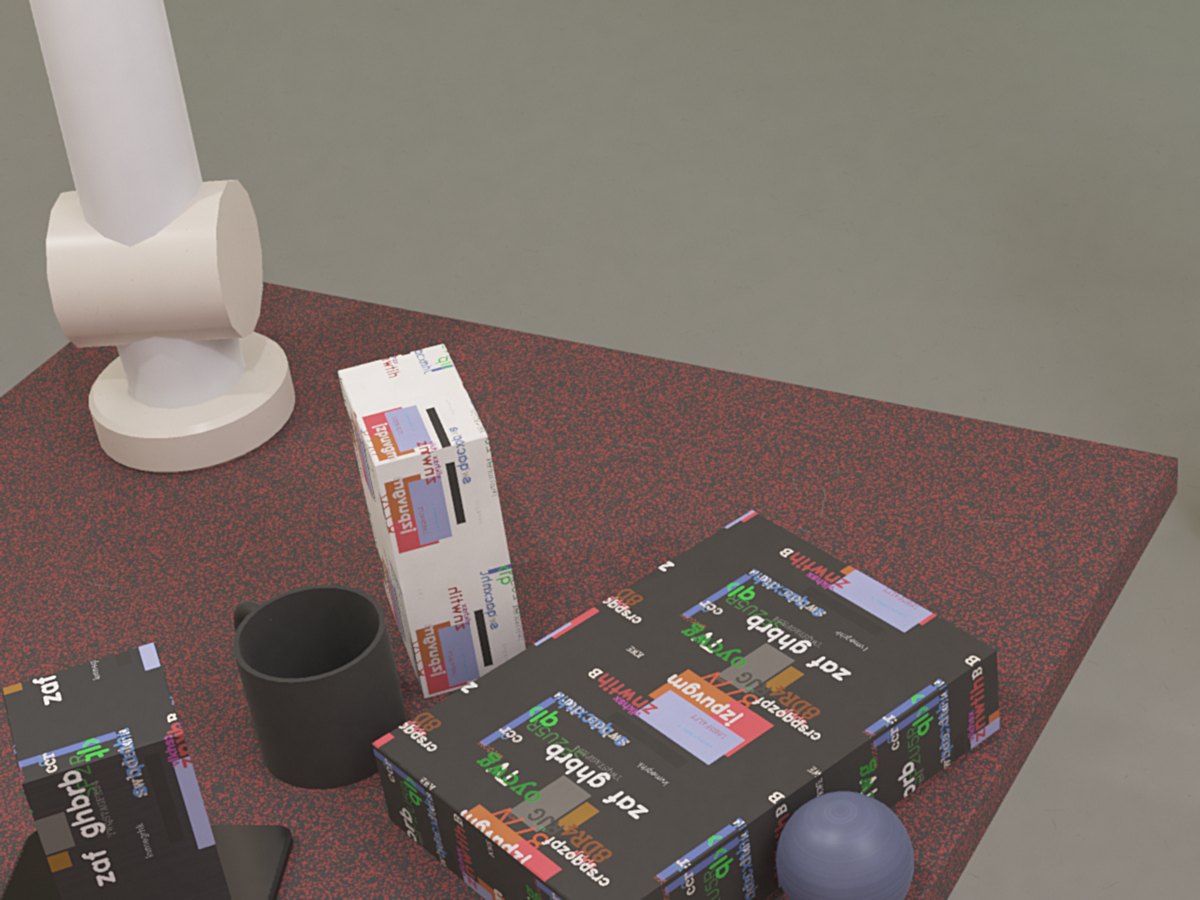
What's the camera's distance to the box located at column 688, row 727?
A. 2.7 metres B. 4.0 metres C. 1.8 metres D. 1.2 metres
D. 1.2 metres

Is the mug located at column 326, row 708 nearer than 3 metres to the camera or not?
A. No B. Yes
B. Yes

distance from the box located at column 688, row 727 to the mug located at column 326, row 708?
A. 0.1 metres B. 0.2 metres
B. 0.2 metres

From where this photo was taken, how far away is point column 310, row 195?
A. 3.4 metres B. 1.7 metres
A. 3.4 metres

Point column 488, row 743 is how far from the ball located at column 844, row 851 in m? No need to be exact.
0.2 metres.

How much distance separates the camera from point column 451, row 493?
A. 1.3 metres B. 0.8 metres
A. 1.3 metres

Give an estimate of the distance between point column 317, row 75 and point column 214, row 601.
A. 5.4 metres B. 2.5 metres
B. 2.5 metres

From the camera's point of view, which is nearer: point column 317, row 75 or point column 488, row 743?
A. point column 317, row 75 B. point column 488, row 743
B. point column 488, row 743

